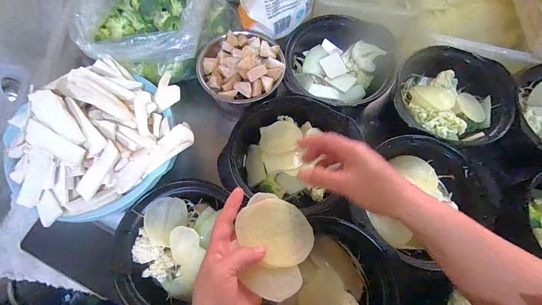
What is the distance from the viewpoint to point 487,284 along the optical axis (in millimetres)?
219

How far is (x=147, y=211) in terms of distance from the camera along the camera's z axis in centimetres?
35.8

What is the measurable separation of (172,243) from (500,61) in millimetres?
585

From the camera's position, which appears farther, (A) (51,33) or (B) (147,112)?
(A) (51,33)

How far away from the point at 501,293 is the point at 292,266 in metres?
0.172

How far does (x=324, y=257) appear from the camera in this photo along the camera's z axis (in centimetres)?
37.8

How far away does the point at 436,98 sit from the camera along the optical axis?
0.443 metres

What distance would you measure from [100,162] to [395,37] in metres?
0.525

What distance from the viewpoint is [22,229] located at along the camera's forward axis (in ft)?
1.324

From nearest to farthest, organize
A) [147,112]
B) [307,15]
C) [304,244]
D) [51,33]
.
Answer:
[304,244] → [147,112] → [307,15] → [51,33]

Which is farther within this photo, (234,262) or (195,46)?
(195,46)

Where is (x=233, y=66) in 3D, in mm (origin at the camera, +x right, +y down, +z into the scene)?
(-57, -130, 403)

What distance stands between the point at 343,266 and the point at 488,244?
194mm

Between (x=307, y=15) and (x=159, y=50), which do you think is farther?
(x=307, y=15)

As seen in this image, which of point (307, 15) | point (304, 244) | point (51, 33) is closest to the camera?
point (304, 244)

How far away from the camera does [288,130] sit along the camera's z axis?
41.7 cm

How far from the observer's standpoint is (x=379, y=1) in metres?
0.527

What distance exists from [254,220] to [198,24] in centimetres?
30.6

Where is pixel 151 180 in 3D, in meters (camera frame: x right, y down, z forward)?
(-0.163, 0.038, 0.363)

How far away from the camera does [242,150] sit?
1.427 ft

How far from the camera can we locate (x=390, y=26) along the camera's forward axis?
1.592ft

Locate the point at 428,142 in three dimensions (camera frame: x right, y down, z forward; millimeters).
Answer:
(243, -15, 412)

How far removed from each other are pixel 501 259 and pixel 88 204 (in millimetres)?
441
